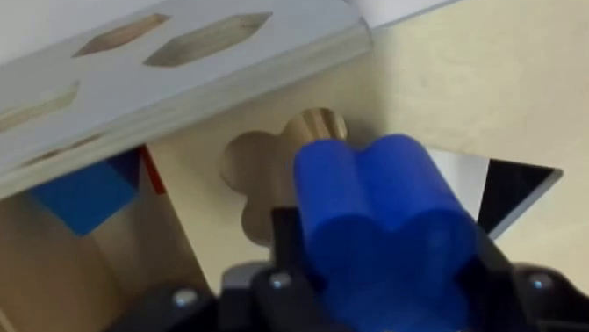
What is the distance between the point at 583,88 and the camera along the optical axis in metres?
0.19

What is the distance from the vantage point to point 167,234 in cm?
32.3

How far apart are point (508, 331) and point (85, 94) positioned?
13.5 cm

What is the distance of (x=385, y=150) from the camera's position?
0.17 m

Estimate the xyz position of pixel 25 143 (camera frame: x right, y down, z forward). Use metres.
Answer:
(-0.073, -0.006, 0.170)

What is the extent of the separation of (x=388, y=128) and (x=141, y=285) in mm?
191

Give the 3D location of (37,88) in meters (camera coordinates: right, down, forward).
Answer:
(-0.090, -0.027, 0.220)

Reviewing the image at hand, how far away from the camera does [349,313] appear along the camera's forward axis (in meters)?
0.14

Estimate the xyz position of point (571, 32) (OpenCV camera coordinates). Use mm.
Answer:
(77, -37, 186)

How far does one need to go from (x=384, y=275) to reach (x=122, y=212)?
199mm

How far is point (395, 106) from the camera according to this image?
187 millimetres

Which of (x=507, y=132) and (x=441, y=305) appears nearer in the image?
(x=441, y=305)

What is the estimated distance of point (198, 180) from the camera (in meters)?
0.18

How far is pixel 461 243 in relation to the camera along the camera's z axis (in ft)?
0.47

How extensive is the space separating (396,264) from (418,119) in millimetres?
60

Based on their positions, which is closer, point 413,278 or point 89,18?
point 413,278

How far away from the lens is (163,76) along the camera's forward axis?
0.18 m

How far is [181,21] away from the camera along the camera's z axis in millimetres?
236

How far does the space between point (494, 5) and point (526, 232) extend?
73 millimetres

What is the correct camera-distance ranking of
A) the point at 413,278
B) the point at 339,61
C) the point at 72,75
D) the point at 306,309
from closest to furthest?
the point at 306,309 < the point at 413,278 < the point at 339,61 < the point at 72,75

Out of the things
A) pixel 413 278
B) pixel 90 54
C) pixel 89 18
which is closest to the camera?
pixel 413 278

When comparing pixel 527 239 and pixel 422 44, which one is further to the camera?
pixel 527 239

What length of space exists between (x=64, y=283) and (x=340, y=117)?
0.14 m
